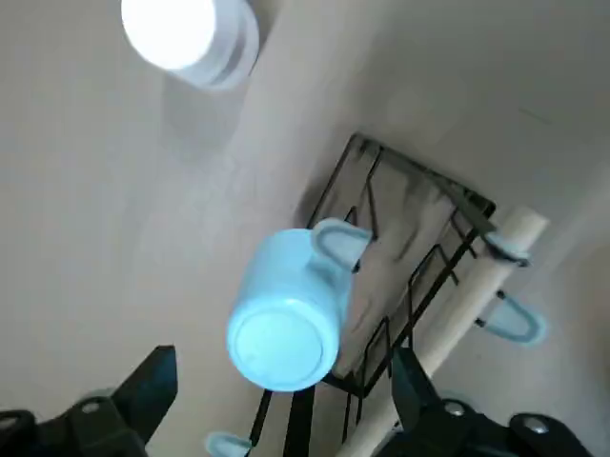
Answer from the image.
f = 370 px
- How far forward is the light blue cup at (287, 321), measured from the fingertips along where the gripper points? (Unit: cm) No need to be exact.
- approx. 2 cm
